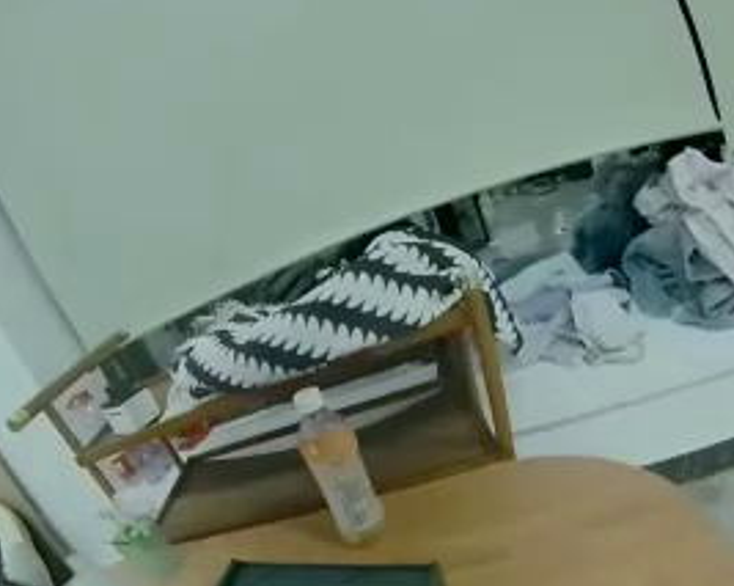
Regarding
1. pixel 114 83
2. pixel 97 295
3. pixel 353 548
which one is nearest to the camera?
pixel 353 548

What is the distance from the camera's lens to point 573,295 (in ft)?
3.126

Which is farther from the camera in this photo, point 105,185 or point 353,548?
point 105,185

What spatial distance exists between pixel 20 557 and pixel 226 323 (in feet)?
3.410

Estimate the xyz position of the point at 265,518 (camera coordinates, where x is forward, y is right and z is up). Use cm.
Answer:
(58.6, -15.4, -35.7)

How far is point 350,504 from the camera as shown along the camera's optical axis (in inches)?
17.55

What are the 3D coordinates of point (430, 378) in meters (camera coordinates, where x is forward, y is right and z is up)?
(0.914, 0.140, -0.177)

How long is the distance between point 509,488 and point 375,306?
289 millimetres

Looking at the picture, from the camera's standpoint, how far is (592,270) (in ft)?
4.235

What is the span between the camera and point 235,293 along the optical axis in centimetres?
102.9

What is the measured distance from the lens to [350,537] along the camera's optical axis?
1.499 ft

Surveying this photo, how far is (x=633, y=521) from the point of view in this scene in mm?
395

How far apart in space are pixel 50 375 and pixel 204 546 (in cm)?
72.7

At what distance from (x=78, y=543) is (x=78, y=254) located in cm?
95.9

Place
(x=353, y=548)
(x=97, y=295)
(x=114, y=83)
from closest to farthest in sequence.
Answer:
(x=353, y=548) < (x=114, y=83) < (x=97, y=295)

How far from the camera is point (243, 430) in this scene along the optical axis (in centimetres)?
101.6

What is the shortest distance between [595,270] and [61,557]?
6.428ft

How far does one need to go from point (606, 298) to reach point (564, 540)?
0.658 metres

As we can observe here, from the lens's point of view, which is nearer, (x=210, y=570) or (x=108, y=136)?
(x=210, y=570)

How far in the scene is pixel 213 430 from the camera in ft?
3.641

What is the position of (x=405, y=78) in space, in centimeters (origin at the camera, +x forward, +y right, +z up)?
(92.6, 9.3, 45.3)

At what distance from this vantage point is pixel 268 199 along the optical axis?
973 millimetres

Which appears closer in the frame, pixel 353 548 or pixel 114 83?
pixel 353 548
